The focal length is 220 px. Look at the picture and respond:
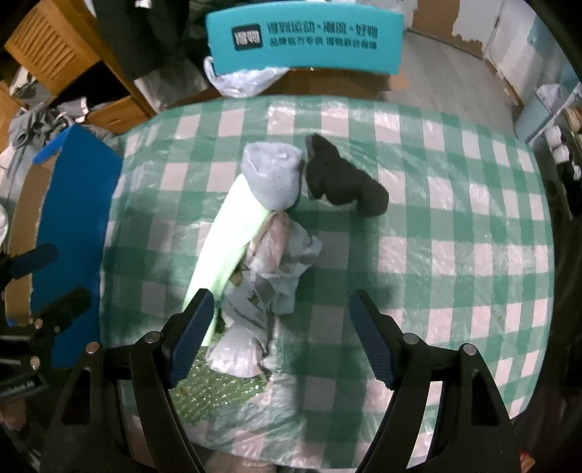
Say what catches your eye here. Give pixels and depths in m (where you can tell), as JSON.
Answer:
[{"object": "pale green packet", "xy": [233, 240], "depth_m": 0.198}, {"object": "wooden cabinet", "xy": [55, 47]}, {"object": "grey sock", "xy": [275, 175], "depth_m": 0.178}, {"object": "black sock", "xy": [342, 182], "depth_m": 0.182}, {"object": "crumpled light bag", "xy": [280, 262], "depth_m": 0.181}]

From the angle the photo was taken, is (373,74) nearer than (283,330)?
No

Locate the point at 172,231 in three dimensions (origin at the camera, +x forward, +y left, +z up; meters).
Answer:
(0.221, 0.117, 0.004)

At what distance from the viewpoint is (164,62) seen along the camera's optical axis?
36.5cm

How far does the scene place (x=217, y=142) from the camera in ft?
0.782

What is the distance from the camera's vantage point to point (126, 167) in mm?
260

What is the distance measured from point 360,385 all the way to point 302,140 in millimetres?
253

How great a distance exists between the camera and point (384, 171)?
0.210 metres

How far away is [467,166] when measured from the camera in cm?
19.0

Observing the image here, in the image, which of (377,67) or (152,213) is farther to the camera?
(377,67)

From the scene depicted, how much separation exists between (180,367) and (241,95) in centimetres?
43.2

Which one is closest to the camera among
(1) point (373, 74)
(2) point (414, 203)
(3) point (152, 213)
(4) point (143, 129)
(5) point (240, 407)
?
(5) point (240, 407)

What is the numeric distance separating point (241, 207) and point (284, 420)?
21.3cm

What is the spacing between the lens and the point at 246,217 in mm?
204

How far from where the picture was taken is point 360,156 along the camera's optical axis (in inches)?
8.45

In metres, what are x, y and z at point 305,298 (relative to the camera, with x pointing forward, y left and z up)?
(0.199, -0.022, -0.058)

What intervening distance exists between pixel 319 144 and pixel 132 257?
22.7cm

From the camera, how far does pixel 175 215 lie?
0.738 feet
